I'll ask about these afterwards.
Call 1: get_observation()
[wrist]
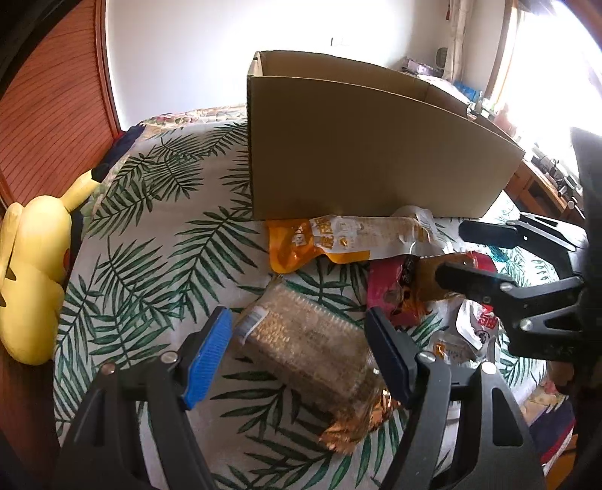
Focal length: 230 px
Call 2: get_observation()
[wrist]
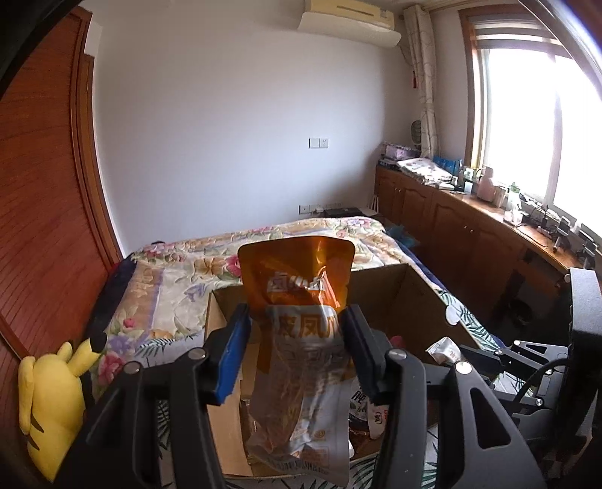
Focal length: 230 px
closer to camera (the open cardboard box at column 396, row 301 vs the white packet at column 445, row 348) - the white packet
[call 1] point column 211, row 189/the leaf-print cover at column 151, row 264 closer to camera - the leaf-print cover at column 151, row 264
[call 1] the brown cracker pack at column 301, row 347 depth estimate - 0.112 m
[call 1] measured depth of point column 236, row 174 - 0.239 m
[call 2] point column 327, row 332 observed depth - 0.100 m
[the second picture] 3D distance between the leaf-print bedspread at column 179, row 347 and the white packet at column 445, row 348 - 0.392 m
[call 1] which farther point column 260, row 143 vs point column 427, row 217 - point column 427, row 217
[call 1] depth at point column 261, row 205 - 0.186 m
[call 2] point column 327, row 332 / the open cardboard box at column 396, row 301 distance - 0.322 m
